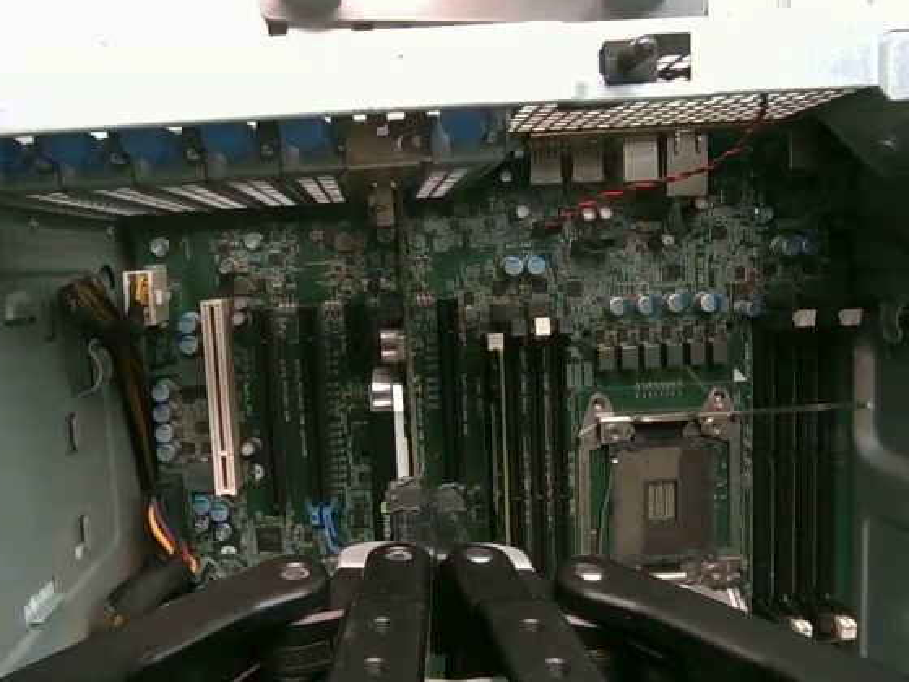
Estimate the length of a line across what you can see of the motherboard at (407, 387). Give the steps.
True size ≈ 30.9 cm
Endpoints: (153, 398), (836, 371)
Apparent size = √((836 - 153)² + (398 - 371)²) = 684 px
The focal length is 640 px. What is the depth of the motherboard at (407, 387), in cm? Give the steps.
Depth = focal length · true size / apparent size = 640 · 30.9 / 684 = 28.9 cm
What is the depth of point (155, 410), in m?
0.282
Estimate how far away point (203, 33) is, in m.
0.293
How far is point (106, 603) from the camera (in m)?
0.231
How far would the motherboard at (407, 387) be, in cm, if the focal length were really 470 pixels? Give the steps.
Depth = focal length · true size / apparent size = 470 · 30.9 / 684 = 21.2 cm
